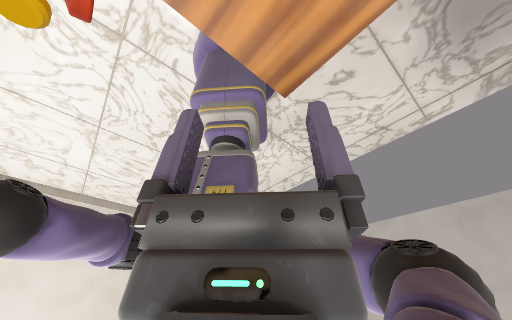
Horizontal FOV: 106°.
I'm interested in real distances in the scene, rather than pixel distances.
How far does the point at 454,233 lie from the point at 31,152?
14.764ft

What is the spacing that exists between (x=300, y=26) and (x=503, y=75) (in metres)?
1.599

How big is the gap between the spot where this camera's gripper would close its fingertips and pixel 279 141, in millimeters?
1448

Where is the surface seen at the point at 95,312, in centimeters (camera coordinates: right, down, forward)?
(-167.4, 159.1, 203.0)

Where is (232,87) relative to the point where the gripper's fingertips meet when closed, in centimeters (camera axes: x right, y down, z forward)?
(-7.4, -20.5, 50.3)

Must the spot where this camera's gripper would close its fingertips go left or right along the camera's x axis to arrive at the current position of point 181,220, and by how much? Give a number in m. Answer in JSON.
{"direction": "left", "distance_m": 0.024}

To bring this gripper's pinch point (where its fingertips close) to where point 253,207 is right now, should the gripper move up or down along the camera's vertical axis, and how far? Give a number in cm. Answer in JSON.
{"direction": "down", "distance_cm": 4.6}

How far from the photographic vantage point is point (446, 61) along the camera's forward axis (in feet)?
3.384

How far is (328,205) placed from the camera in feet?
0.219

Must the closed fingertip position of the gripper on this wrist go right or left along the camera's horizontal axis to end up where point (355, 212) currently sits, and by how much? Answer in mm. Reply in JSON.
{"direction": "right", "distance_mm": 41}

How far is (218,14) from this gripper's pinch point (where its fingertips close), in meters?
0.194

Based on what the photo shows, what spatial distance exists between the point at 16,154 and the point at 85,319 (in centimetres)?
172.8

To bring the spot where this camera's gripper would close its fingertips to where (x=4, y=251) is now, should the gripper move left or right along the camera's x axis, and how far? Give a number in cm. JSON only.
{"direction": "left", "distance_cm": 25.3}

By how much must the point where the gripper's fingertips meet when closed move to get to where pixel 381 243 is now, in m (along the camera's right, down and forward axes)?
(0.133, 0.116, 0.075)

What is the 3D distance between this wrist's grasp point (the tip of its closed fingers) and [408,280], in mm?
161

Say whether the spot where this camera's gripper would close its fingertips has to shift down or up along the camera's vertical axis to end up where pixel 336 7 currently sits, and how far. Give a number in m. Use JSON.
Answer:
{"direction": "up", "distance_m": 0.153}

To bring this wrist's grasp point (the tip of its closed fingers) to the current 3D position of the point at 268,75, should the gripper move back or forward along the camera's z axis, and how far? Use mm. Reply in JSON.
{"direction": "forward", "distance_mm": 177}

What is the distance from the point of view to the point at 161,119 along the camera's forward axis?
138.8 centimetres

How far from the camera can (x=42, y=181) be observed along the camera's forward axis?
7.020ft

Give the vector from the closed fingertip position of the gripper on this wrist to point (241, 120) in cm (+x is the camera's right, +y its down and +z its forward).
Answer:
(-4.4, -9.7, 49.6)
